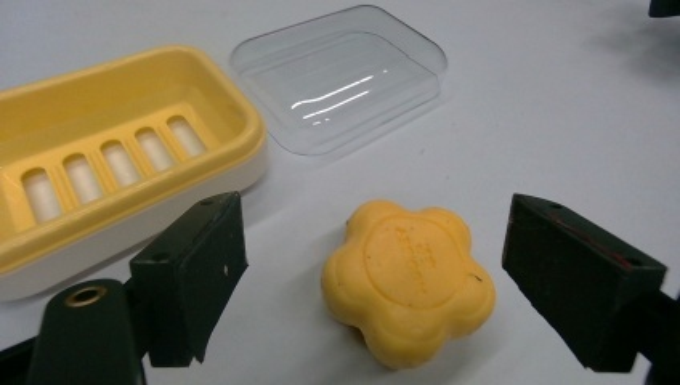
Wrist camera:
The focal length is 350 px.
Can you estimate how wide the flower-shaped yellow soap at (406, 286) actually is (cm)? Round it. 6 cm
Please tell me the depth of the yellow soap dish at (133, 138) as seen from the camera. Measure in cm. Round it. 18 cm
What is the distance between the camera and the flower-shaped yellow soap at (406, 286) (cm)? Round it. 12 cm
